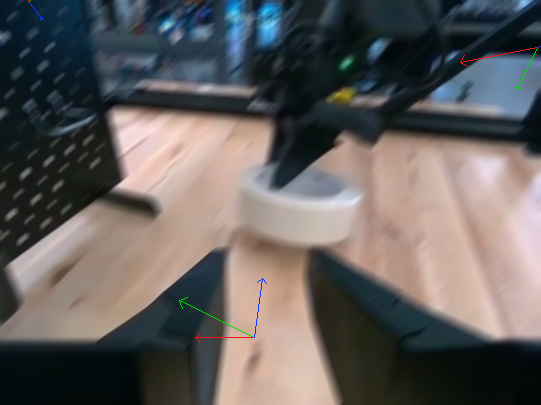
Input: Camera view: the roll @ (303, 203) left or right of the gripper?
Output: My answer: right.
